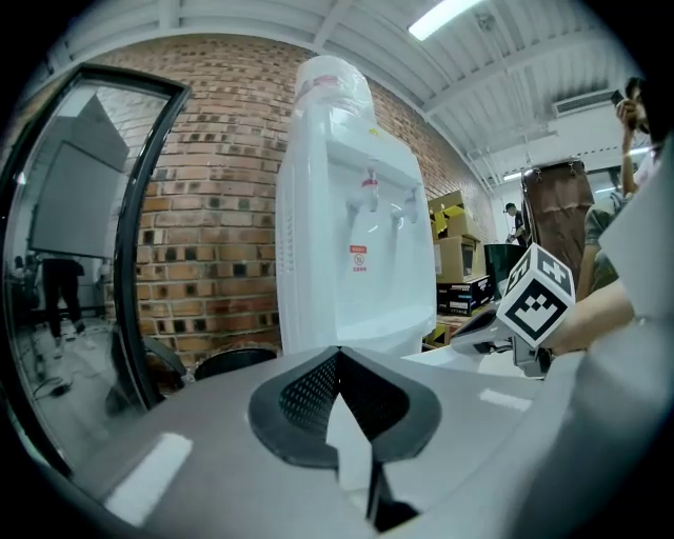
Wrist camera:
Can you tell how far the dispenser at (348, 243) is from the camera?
246 millimeters

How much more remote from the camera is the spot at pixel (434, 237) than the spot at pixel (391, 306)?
471 millimeters

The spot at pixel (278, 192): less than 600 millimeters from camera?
yes

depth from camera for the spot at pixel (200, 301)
423 millimeters

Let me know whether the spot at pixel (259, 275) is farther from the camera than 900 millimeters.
no

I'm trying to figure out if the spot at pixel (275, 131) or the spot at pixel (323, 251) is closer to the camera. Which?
the spot at pixel (323, 251)

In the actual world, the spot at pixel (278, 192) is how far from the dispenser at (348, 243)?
284 millimeters

